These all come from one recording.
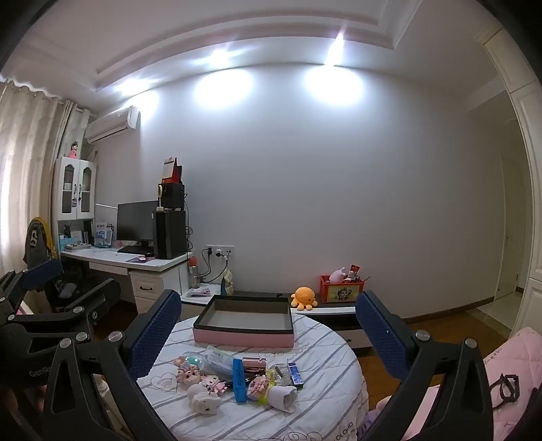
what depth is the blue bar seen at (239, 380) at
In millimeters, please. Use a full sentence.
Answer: The blue bar seen at (239, 380) has a depth from the camera of 344 millimetres.
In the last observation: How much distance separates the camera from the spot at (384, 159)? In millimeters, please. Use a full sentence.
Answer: The depth of the spot at (384, 159) is 1569 millimetres.
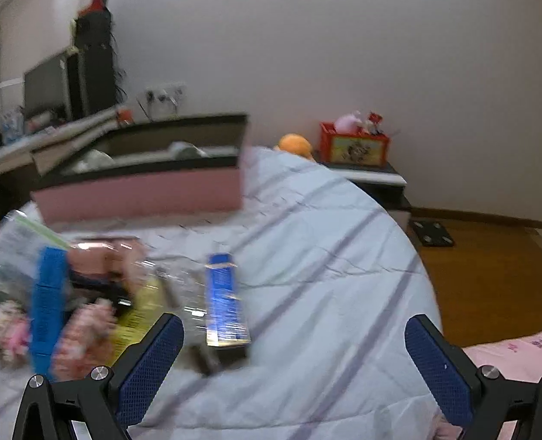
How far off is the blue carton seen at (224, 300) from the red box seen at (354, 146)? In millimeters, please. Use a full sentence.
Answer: distance from the red box seen at (354, 146) to the blue carton seen at (224, 300) is roughly 1206 millimetres
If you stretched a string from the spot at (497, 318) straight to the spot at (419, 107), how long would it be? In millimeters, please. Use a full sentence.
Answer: Measured in 3D, the distance from the spot at (497, 318) to the spot at (419, 107) is 1225 millimetres.
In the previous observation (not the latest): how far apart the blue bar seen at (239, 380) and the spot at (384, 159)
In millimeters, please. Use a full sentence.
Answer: distance from the blue bar seen at (239, 380) to the spot at (384, 159) is roughly 1898 millimetres
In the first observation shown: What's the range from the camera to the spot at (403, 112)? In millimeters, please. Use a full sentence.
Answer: The spot at (403, 112) has a depth from the camera of 1496 millimetres.
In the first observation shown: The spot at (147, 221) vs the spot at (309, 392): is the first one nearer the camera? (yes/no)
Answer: no
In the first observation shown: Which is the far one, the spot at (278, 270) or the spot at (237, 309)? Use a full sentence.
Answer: Comparing how far the spot at (278, 270) and the spot at (237, 309) are from the camera, the farther is the spot at (278, 270).
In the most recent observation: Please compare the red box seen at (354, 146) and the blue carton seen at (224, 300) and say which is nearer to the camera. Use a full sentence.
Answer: Of the two, the red box seen at (354, 146) and the blue carton seen at (224, 300), the one nearest the camera is the blue carton.
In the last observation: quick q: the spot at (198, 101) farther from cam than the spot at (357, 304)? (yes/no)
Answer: yes
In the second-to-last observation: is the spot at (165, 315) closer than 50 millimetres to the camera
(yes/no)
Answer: no
